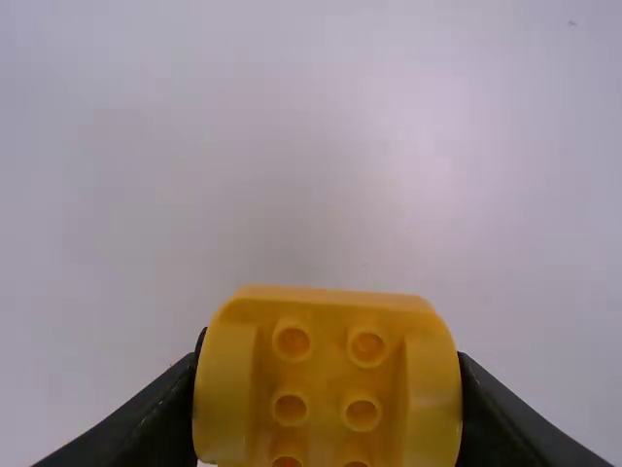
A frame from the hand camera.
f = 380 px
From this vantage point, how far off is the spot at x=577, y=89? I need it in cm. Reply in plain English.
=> The spot at x=577, y=89 has a depth from the camera of 20.5 cm.
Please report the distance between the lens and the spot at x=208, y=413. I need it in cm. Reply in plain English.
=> The camera is separated from the spot at x=208, y=413 by 7.8 cm.
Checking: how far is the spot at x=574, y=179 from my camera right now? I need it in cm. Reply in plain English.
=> The distance between the lens and the spot at x=574, y=179 is 21.5 cm.
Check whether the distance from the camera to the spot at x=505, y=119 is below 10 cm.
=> Nope.
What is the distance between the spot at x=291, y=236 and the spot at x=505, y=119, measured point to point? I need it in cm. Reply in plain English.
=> The segment joining the spot at x=291, y=236 and the spot at x=505, y=119 has a length of 14.0 cm.
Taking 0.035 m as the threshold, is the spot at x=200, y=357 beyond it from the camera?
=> Yep.
